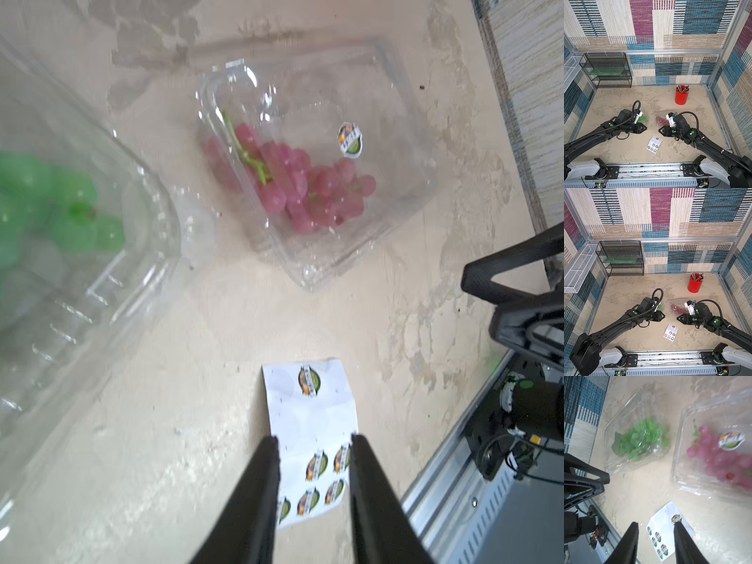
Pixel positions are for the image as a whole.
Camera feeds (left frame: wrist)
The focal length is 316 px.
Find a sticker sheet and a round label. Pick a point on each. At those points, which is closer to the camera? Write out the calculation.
Sticker sheet: at (310, 400), depth ≈ 24.4 cm
Round label: at (350, 139), depth ≈ 21.4 cm
Comparison: 21.4 < 24.4
Answer: round label
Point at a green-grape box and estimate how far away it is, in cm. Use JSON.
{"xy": [4, 196], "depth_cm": 12.9}
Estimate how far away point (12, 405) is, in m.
0.155
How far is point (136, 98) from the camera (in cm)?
20.3
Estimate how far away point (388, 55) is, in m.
0.357
